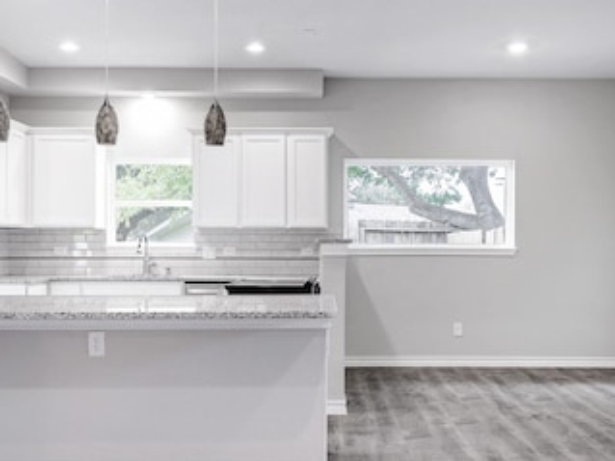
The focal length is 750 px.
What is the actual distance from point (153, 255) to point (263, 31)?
244cm

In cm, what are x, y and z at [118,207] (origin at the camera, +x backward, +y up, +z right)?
(-706, 22, -178)

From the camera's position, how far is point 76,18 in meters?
5.25

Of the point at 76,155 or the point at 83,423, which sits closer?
the point at 83,423

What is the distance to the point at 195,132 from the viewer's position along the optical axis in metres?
6.59

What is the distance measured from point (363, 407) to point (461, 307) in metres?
2.11

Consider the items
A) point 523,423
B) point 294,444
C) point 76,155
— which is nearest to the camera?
point 294,444

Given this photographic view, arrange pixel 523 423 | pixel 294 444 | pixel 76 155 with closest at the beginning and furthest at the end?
pixel 294 444 → pixel 523 423 → pixel 76 155

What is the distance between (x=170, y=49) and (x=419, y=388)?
3.36m

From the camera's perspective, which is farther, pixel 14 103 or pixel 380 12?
pixel 14 103

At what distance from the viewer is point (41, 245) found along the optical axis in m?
6.98

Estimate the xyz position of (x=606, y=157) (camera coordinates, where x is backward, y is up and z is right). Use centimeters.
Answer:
(-698, 68, 277)

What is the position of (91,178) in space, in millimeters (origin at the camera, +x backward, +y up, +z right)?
(-6593, 454, -1894)

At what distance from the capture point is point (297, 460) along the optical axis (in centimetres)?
341

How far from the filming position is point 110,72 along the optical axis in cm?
667

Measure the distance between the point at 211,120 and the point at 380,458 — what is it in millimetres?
1971

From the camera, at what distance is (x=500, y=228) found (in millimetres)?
7164

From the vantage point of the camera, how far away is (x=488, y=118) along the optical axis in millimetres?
7013

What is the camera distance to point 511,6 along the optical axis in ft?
16.4

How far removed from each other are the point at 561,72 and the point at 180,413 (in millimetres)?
4924

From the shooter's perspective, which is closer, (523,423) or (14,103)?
(523,423)

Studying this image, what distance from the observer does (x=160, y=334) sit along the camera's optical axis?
3395 mm

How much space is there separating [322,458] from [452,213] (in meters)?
4.18
